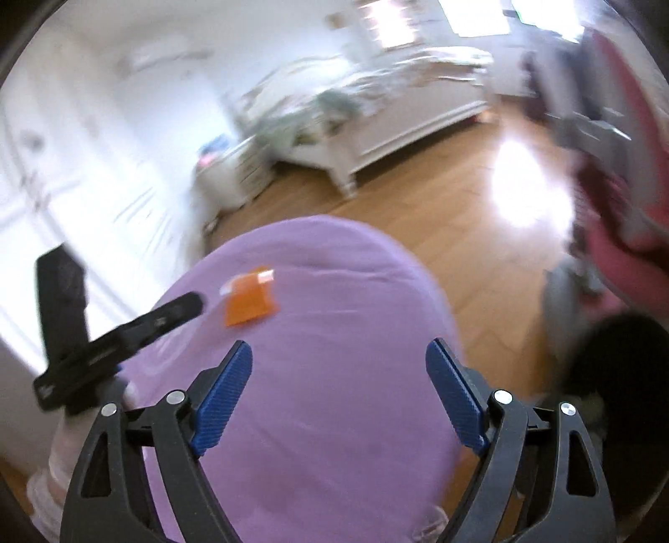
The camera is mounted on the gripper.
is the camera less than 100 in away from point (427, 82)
Yes.
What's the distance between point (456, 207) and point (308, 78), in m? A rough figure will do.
Approximately 2.93 m.
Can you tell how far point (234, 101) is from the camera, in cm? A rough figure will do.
Approximately 254 cm.
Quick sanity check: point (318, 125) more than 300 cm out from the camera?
No.
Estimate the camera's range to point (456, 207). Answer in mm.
Approximately 1176 mm.
